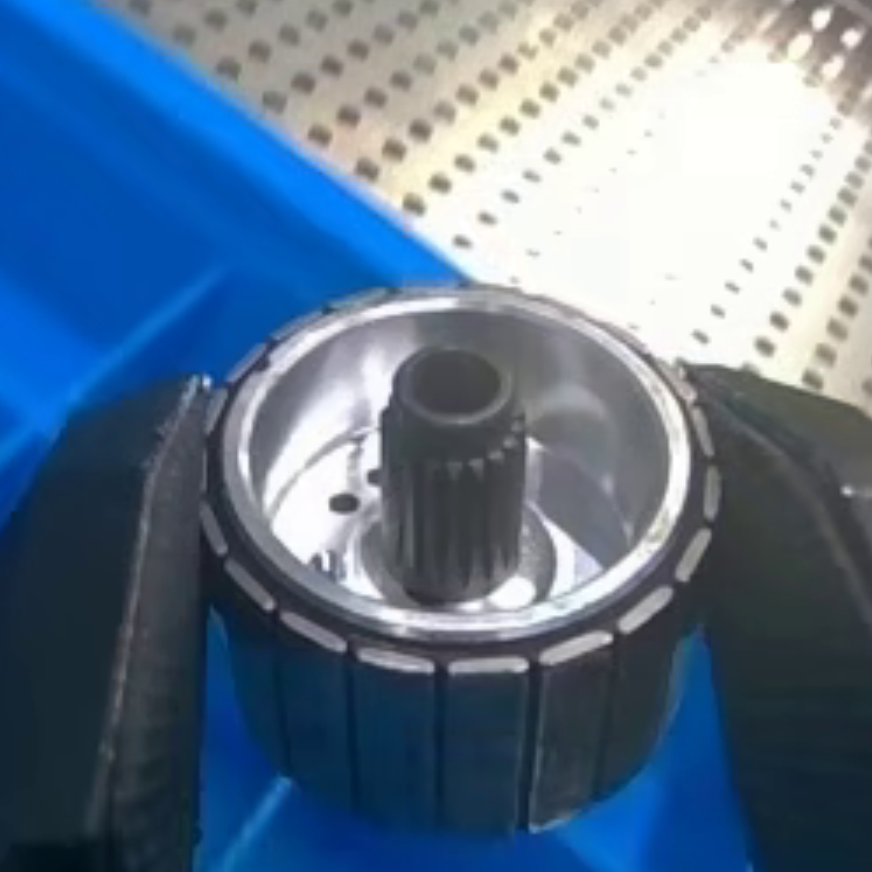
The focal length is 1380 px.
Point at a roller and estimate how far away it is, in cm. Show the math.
Location: (457, 548)
Edges: (436, 829), (478, 288)
Size in pixels = sqrt((478 - 436)^2 + (829 - 288)^2) = 543 px
True size: about 3.9 cm
Distance from the camera = focal length * true size / size in pixels = 1380 * 3.9 / 543 = 9.9 cm
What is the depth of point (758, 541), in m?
0.083
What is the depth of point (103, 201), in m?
0.228
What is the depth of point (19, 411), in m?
0.187
